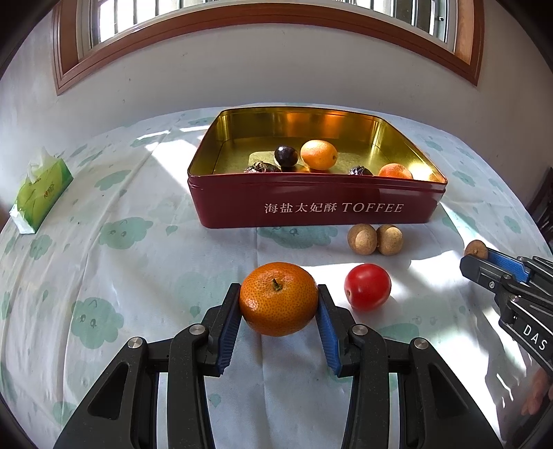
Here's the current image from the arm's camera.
the reddish orange at (x=279, y=293) width estimate	1.5 inches
